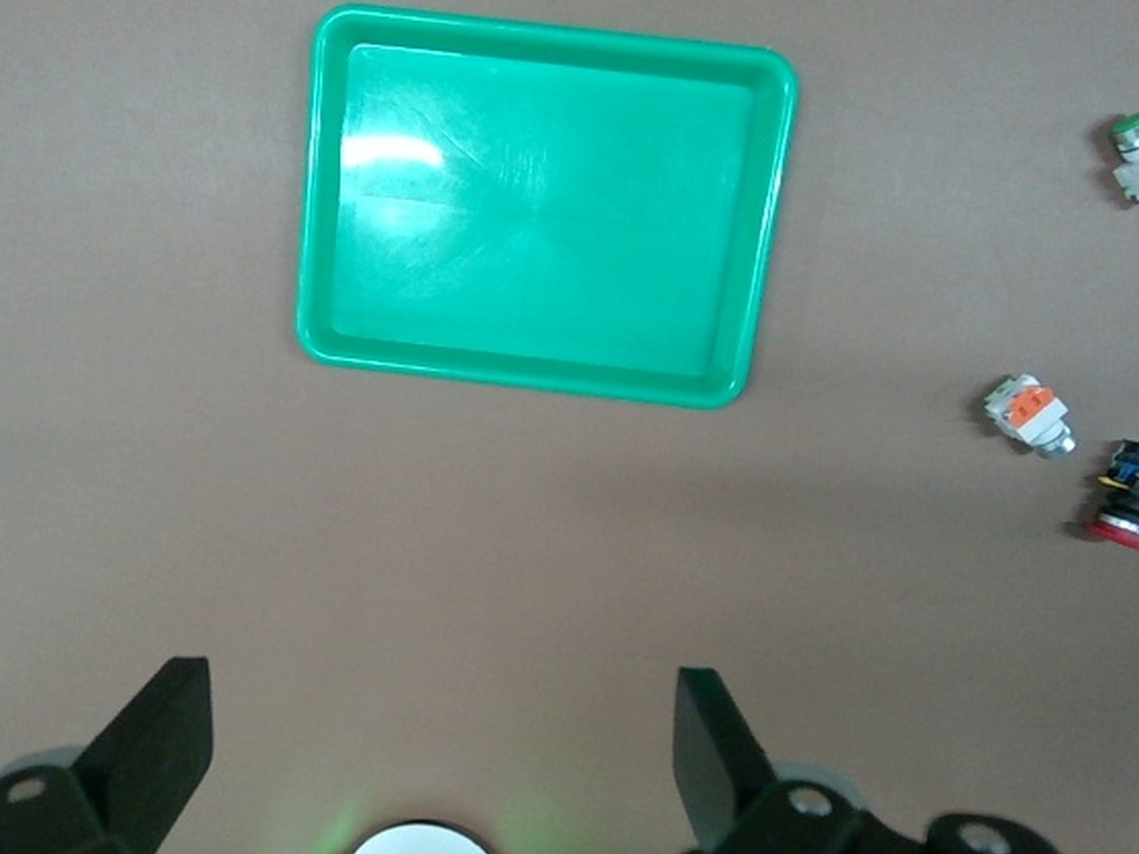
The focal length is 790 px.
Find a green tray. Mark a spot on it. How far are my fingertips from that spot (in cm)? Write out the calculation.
Where the fingertips would meet: at (443, 713), depth ≈ 16.4 cm
Green tray: at (543, 200), depth ≈ 58.3 cm
Forward = object depth − fingertip depth = 58.3 − 16.4 = 41.9 cm
Right of the fingertips ≈ 4.7 cm
Down from the fingertips ≈ -22.0 cm
Straight-line distance = √(forward² + right² + down²) = √(41.9² + 4.7² + (-22.0)²) = 47.6 cm
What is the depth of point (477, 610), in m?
0.656
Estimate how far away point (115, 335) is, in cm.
61.6
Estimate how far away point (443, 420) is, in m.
0.622
